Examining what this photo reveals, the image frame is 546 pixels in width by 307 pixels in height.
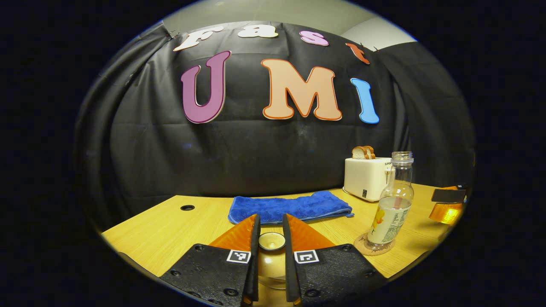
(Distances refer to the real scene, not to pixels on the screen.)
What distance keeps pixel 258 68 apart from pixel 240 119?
262mm

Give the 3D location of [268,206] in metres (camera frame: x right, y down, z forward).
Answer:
(-0.011, 0.159, 0.359)

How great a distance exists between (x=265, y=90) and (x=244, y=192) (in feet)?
1.538

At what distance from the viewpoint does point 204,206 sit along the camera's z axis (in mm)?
425

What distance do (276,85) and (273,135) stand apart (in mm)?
219

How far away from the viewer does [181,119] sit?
462mm

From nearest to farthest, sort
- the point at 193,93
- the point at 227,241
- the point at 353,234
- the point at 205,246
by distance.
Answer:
the point at 205,246, the point at 227,241, the point at 353,234, the point at 193,93

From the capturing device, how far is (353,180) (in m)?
0.452

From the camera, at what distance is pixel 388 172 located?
313 mm

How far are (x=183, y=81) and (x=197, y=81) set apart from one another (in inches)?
3.79

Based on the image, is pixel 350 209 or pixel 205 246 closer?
pixel 205 246

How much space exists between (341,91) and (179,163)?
31.21 inches

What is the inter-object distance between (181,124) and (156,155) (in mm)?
197

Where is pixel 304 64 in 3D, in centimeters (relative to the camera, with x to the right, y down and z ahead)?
(14.4, -46.6, 46.5)

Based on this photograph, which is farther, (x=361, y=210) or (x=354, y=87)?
(x=354, y=87)

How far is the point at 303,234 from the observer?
10.2 cm

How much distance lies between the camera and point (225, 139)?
1.589 ft

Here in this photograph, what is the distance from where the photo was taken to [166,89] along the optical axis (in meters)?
0.416

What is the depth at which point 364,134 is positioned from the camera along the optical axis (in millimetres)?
531

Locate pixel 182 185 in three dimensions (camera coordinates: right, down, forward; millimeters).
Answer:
(-393, 147, 493)

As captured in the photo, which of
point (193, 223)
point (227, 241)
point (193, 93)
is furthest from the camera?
point (193, 93)

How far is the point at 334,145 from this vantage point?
20.54 inches

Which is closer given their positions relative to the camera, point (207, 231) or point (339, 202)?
point (207, 231)
